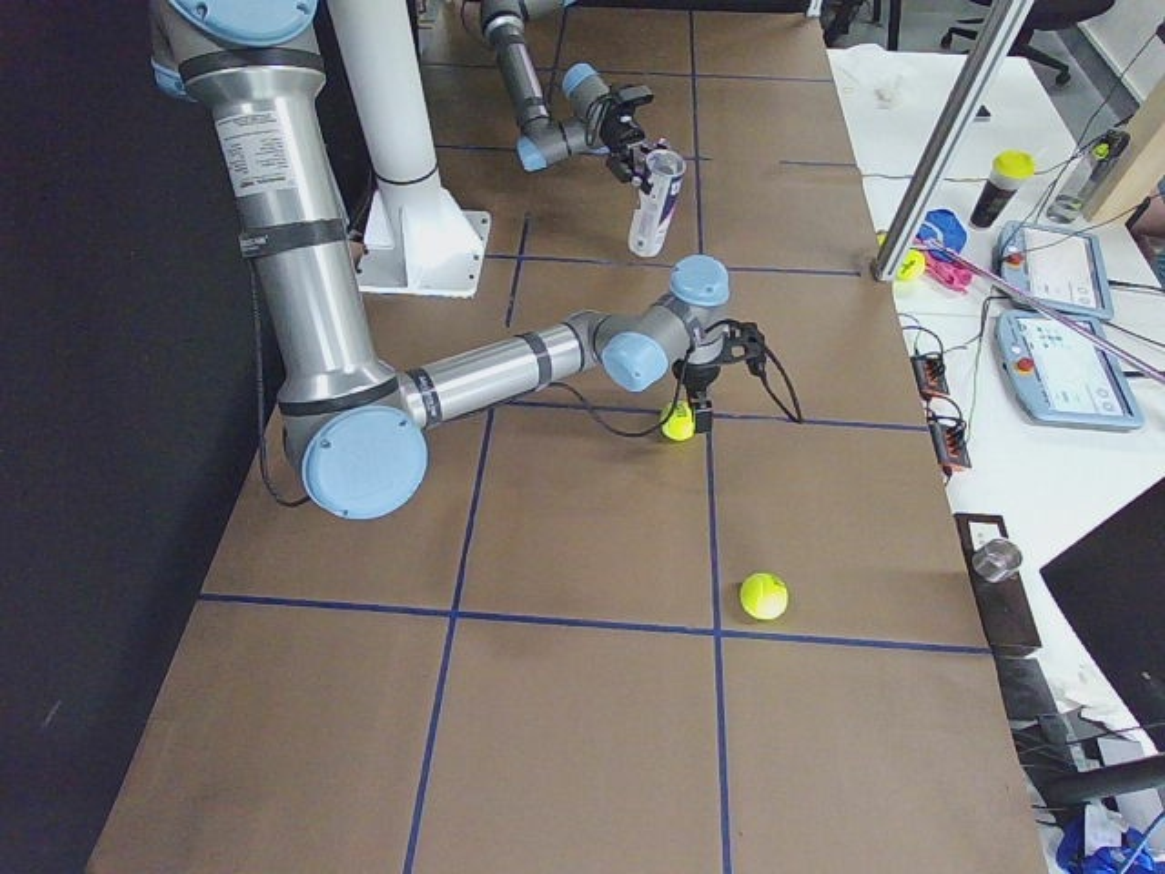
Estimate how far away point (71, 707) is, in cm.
91.6
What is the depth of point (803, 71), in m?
1.952
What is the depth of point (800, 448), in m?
1.199
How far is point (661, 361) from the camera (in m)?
0.847
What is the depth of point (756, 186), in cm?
163.5
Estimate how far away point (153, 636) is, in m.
1.089
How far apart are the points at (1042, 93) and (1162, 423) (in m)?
1.267
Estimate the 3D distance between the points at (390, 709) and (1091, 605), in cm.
98.3
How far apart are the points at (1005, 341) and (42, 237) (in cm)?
167.2
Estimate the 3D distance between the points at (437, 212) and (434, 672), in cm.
87.5
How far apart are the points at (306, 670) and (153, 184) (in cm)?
73.2
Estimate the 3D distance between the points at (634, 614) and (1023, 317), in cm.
114.1
